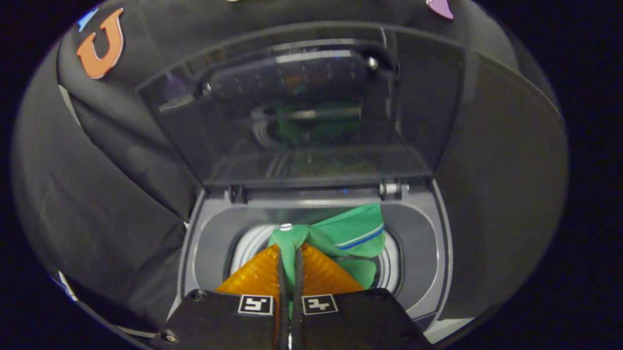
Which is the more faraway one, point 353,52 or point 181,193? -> point 181,193
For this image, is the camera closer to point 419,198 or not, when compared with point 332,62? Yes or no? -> no
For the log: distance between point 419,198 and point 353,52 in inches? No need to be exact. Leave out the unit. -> 8
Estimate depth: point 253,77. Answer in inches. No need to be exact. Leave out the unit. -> 5
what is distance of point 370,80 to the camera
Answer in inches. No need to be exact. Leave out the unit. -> 5
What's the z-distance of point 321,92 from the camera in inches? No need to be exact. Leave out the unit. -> 6
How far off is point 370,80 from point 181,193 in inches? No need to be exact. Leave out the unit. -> 41
